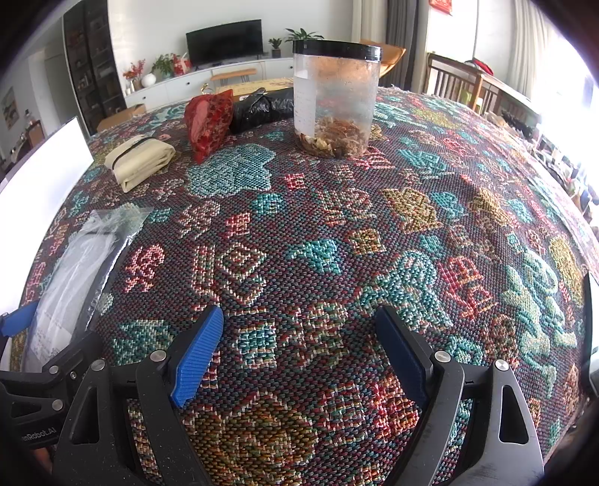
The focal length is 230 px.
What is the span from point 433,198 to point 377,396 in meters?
0.169

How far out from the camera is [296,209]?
0.555 ft

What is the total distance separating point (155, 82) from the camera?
185.5 centimetres

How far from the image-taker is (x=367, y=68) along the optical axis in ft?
0.483

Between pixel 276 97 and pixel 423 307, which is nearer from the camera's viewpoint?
pixel 423 307

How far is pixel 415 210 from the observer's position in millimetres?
166

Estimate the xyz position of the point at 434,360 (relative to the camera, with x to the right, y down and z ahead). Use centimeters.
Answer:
(5.0, 4.1, 6.5)

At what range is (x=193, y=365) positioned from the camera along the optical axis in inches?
2.89

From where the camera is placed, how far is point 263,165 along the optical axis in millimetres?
208

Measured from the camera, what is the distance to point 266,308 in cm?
12.1

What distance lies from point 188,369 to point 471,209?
0.239 m

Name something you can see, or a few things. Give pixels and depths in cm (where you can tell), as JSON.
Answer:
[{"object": "dark band", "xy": [130, 148]}, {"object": "black lid", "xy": [337, 50], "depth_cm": 13.3}, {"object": "red patterned pouch", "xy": [208, 120], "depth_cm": 19.2}, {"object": "black plastic bag", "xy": [262, 108], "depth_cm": 24.8}, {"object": "wooden chair", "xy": [461, 82], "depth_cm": 125.4}, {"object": "patterned tablecloth", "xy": [337, 232], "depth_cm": 15.5}]

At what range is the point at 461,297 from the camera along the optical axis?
0.395 feet

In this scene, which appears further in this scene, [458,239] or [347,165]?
[347,165]

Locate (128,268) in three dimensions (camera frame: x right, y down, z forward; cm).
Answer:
(-12.5, 1.6, 13.8)

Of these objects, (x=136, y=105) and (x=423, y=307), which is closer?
(x=423, y=307)

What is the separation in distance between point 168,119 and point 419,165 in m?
0.435

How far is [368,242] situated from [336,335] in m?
0.066
